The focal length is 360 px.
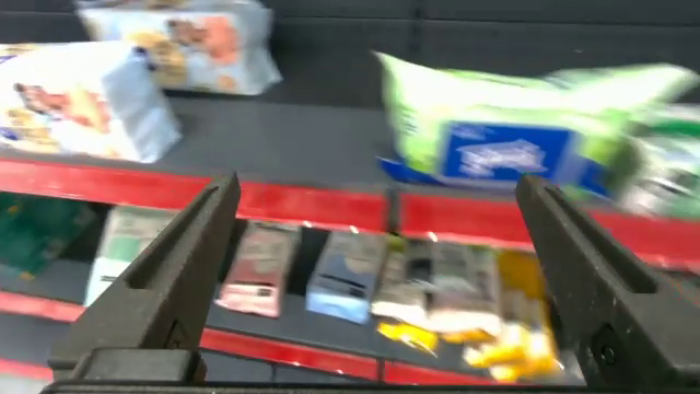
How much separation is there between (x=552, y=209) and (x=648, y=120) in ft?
0.939

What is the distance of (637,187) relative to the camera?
284 millimetres

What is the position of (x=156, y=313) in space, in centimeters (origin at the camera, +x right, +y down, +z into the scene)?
(-4.0, 2.4, 7.6)

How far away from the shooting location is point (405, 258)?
69.5 centimetres

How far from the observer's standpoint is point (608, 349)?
0.270 ft

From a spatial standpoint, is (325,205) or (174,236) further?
(325,205)

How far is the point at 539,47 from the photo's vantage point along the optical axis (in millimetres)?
508

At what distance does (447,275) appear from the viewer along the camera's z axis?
2.090 ft

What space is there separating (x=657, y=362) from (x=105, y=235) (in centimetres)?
89.1

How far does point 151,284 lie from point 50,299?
91.4cm

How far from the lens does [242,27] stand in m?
0.419

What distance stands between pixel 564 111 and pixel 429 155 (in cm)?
10.1

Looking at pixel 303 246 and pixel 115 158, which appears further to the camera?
pixel 303 246

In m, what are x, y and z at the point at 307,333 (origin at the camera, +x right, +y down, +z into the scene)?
(-0.074, 0.246, 0.678)

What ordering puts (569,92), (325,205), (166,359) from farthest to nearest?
1. (325,205)
2. (569,92)
3. (166,359)

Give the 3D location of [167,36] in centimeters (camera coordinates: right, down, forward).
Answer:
(-21.5, -19.6, 43.3)

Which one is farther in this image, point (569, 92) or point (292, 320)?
point (292, 320)

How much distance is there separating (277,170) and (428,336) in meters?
0.441

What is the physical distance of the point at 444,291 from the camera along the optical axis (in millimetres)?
644

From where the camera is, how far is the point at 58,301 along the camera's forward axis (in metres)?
0.767

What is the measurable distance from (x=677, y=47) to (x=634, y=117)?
0.346 m

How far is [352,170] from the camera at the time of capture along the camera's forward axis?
0.366m

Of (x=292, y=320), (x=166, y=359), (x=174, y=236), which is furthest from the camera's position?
(x=292, y=320)
